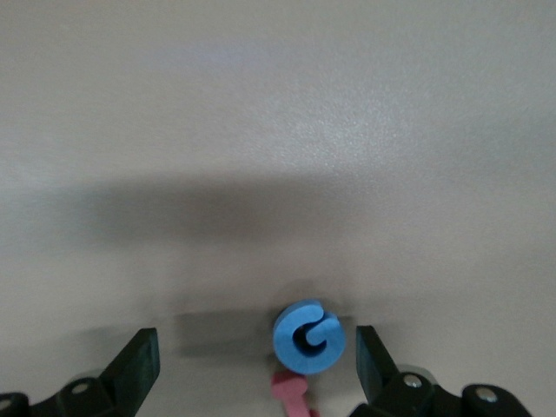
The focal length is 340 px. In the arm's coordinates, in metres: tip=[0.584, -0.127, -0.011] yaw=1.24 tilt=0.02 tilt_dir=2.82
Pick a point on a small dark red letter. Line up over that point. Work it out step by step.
Small dark red letter: at (291, 392)
Going straight down, the gripper lands at: (257, 332)
Gap right in the picture ≈ 0.016 m
Gap up in the picture ≈ -0.024 m
Picture right, in the arm's axes = (cos(yaw), sin(yaw)) = (cos(1.24), sin(1.24)) = (0.325, 0.946)
Picture up, in the arm's axes = (-sin(yaw), cos(yaw)) = (-0.946, 0.325)
Move = gap right × picture right + gap up × picture up = 0.016 × (0.325, 0.946) + (-0.024) × (-0.946, 0.325) = (0.028, 0.007) m
Target = tip + move = (0.584, -0.127) + (0.028, 0.007) = (0.612, -0.120) m
Distance to move = √(0.028² + 0.007²) = 0.029 m
Already lined up (within 0.02 m)? 0.029 ≥ 0.02, so no
